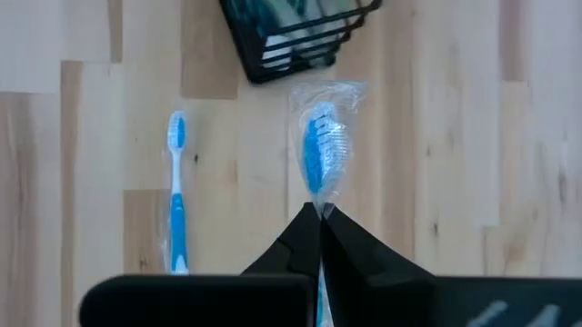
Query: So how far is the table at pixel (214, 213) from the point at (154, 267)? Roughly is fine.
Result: 0.06 m
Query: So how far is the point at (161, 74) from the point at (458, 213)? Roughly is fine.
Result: 0.30 m
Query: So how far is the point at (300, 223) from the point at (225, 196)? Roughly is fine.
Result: 0.17 m
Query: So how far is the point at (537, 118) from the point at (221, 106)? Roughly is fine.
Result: 0.33 m
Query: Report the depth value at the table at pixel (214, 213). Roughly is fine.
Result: 0.24 m
